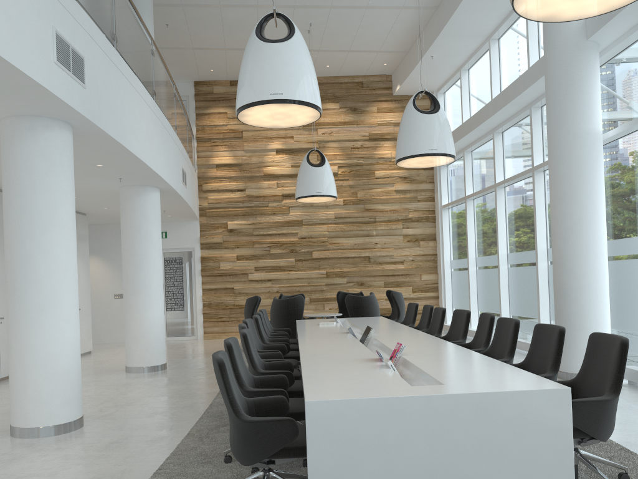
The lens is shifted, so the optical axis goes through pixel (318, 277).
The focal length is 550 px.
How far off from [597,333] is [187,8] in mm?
9810

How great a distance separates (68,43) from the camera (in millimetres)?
5089

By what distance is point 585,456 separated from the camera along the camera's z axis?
3.61 metres

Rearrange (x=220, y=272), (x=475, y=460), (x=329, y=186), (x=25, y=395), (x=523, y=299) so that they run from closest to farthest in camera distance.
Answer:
(x=475, y=460) < (x=25, y=395) < (x=523, y=299) < (x=329, y=186) < (x=220, y=272)

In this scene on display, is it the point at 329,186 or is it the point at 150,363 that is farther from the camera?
the point at 329,186

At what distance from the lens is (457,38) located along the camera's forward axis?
11076mm

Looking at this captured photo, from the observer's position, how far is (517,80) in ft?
29.7

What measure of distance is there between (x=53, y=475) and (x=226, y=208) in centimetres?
1066

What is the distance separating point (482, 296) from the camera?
12.3m

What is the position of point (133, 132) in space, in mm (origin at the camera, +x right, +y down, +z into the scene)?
(-2360, -1848, 7036)

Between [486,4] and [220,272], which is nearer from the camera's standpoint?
[486,4]

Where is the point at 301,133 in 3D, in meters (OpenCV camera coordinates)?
(-0.45, -3.74, 14.37)

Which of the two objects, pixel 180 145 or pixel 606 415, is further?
pixel 180 145

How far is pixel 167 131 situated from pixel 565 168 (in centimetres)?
615

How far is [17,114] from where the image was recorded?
17.3 ft

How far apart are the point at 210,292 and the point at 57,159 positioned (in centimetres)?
900

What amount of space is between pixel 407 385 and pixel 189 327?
1175 centimetres

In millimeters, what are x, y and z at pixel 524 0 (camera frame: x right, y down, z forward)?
(1280, -1724, 3435)

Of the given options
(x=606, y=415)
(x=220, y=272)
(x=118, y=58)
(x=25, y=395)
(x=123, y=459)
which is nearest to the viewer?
(x=606, y=415)

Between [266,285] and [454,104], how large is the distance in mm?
6489

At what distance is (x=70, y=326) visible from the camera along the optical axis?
18.1 feet

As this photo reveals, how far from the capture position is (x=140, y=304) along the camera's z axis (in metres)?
9.10

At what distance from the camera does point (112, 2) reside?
6.53m
